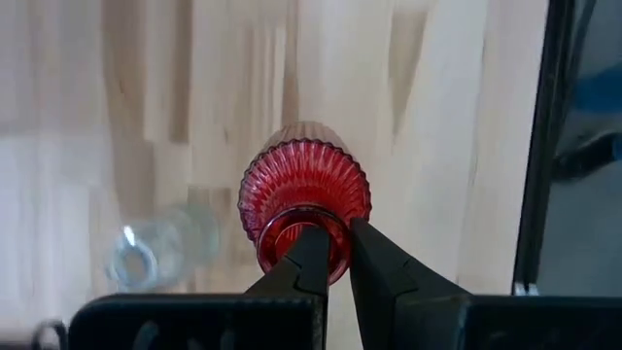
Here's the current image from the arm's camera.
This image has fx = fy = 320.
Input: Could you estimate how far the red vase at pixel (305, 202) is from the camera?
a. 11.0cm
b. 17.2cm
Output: a. 11.0cm
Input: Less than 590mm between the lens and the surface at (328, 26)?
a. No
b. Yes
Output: b. Yes
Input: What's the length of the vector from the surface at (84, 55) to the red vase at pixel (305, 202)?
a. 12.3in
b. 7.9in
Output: a. 12.3in
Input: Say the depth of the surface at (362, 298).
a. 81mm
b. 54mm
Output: a. 81mm
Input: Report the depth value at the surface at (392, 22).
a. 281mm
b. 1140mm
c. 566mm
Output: a. 281mm
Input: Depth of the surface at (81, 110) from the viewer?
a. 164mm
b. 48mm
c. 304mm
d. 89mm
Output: c. 304mm
